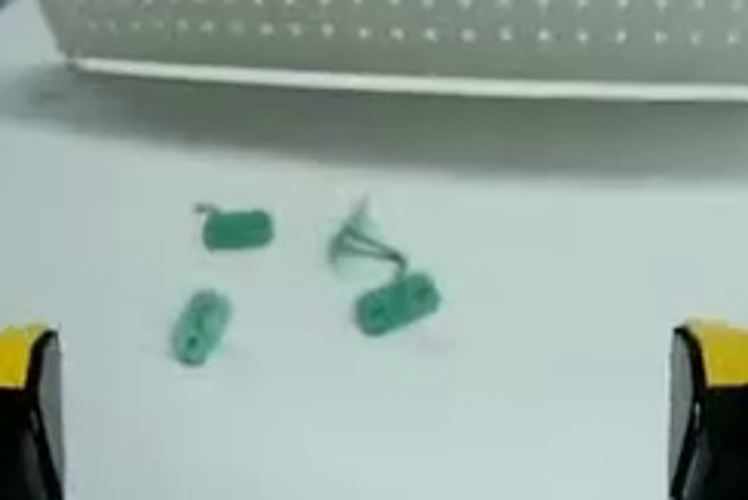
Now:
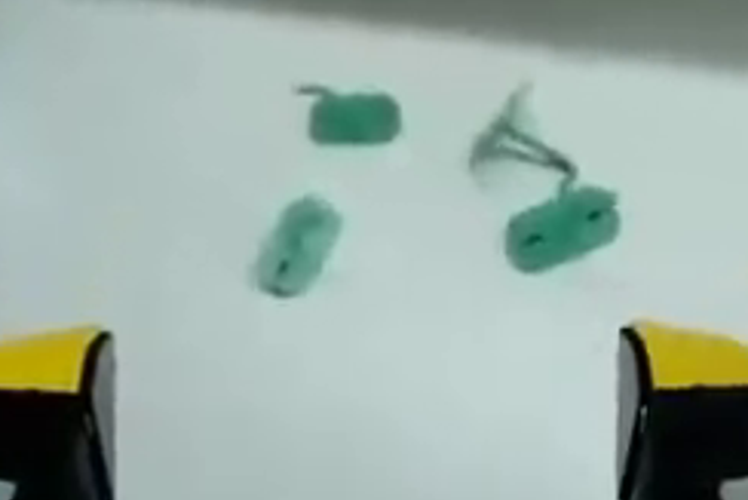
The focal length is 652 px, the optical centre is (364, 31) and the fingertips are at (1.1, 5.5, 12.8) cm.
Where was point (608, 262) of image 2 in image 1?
[435, 327]
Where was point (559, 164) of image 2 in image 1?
[394, 257]
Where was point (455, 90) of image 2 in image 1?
[314, 202]
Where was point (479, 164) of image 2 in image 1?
[334, 259]
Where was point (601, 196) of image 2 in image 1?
[425, 279]
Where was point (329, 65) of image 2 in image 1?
[216, 185]
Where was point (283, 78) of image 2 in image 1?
[181, 199]
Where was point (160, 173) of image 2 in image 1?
[84, 275]
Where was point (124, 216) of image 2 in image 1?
[56, 310]
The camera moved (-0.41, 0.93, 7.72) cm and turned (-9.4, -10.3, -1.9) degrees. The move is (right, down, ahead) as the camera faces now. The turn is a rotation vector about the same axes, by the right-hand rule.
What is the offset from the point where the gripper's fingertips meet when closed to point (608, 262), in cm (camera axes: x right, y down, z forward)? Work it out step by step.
Match in image 1: (435, 327)
Lens distortion: too large to triangulate
Depth ≈ 22.1 cm
Right of the camera ≈ 9.1 cm
Down from the camera ≈ 8.6 cm
Offset = (right, down, depth) - fingertips = (9.1, 8.6, 22.1) - (1.1, 5.5, 12.8) = (8.0, 3.1, 9.3) cm
Between the fingers? no
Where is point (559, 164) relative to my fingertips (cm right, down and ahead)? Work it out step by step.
Match in image 1: (394, 257)
Lens distortion: too large to triangulate
Depth ≈ 26.1 cm
Right of the camera ≈ 8.2 cm
Down from the camera ≈ 5.6 cm
Offset = (right, down, depth) - fingertips = (8.2, 5.6, 26.1) - (1.1, 5.5, 12.8) = (7.1, 0.1, 13.3) cm
Between the fingers? no
